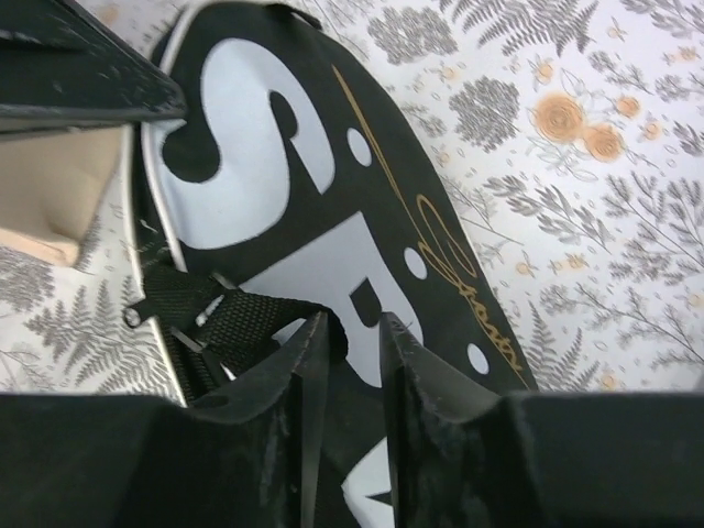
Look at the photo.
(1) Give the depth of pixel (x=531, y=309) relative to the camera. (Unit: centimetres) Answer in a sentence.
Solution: The estimated depth of pixel (x=531, y=309) from the camera is 33.1 cm.
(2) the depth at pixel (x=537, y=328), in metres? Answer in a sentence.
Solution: In this image, the depth of pixel (x=537, y=328) is roughly 0.329 m.
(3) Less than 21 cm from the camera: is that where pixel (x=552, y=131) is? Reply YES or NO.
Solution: NO
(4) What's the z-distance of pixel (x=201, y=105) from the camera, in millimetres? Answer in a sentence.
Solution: The distance between the lens and pixel (x=201, y=105) is 167 mm.
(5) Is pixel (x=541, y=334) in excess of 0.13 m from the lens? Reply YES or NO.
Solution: YES
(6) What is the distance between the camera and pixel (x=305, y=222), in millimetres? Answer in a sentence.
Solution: From the viewpoint of this photo, pixel (x=305, y=222) is 182 mm away.
